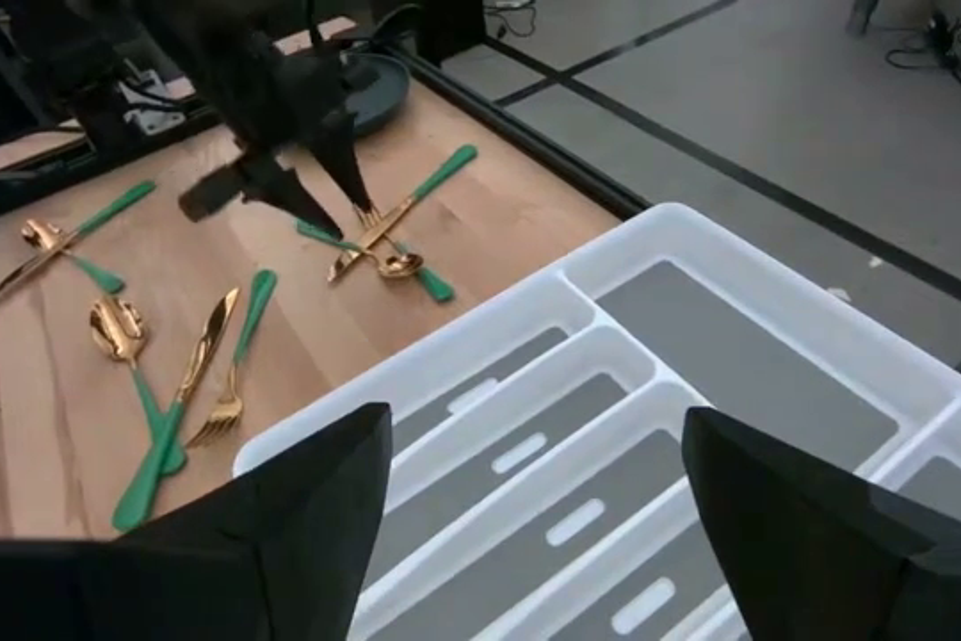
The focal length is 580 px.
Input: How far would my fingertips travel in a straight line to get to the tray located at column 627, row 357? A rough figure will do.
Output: That's about 30 centimeters.
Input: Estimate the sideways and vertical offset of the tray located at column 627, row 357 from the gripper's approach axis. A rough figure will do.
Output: Move 9 centimeters right and 11 centimeters down.
